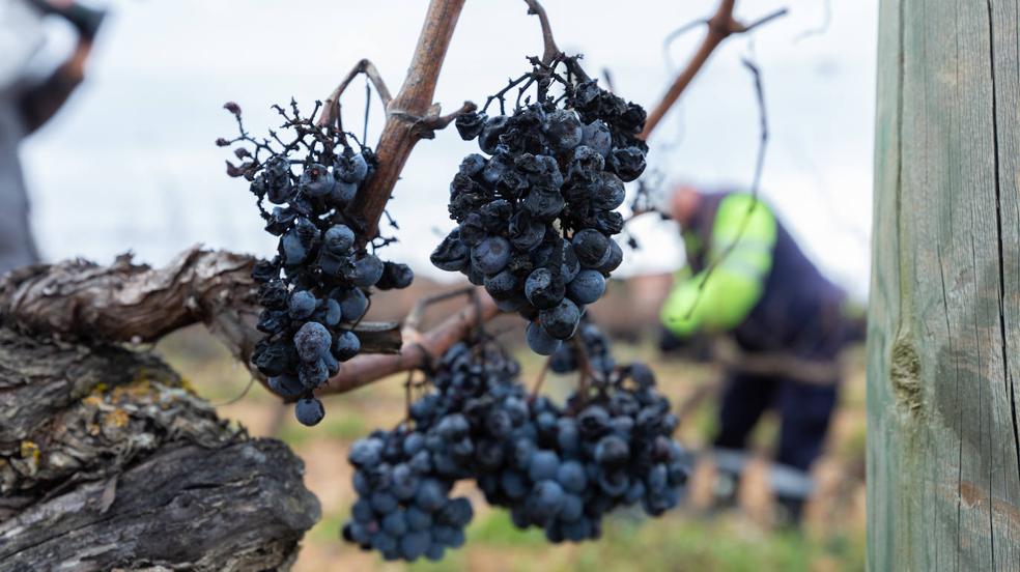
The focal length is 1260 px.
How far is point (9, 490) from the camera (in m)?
1.41
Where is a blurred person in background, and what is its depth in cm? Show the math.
Pixel: (766, 335)
Edge pixels: (723, 195), (797, 521)
Size in the image = √((797 - 723)² + (521 - 195)²) = 334 px
Physical size ≈ 125.0 cm
Depth = focal length · physical size / size in the image = 1260 · 125.0 / 334 = 471.6 cm
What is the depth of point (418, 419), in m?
1.59
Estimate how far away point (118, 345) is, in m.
1.58
